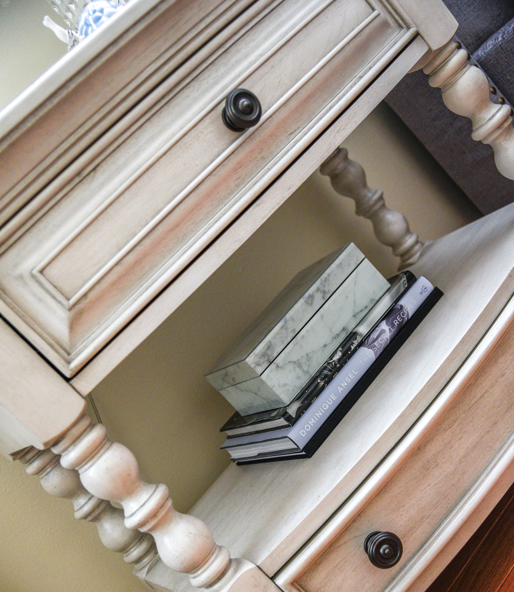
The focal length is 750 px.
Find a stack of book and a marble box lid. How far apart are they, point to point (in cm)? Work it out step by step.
Stack of book: at (313, 354), depth ~ 89.3 cm
Marble box lid: at (283, 318), depth ~ 88.7 cm
Gap in the image plane ~ 5.6 cm
Depth gap = 89.3 - 88.7 = 0.6 cm
Straight-line distance = sqrt(gap in the image plane**2 + depth gap**2) = sqrt(5.6**2 + 0.6**2) = 5.6 cm
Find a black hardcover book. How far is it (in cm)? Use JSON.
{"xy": [357, 387], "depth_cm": 86.4}
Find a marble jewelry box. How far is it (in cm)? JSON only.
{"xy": [298, 331], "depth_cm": 88.9}
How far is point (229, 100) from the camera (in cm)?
75.6
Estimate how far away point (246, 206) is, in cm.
78.3
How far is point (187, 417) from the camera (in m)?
1.092
